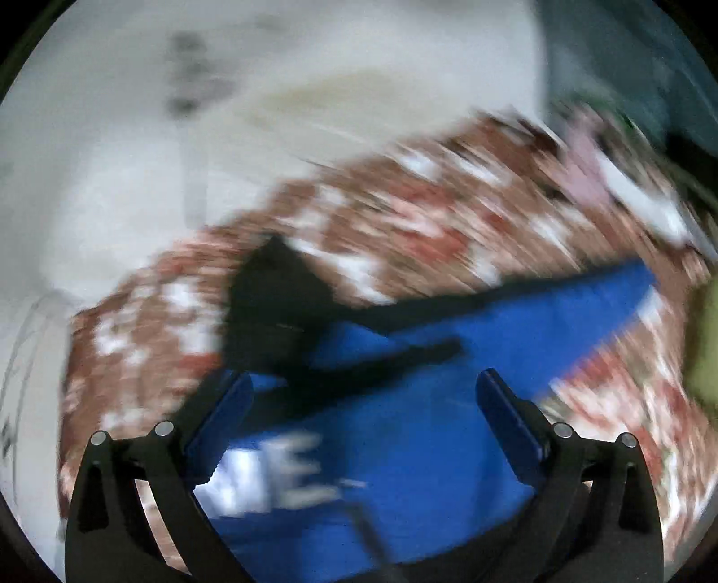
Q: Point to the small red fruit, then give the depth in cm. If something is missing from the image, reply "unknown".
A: unknown
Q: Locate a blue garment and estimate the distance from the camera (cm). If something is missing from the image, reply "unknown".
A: column 404, row 439, 31.5 centimeters
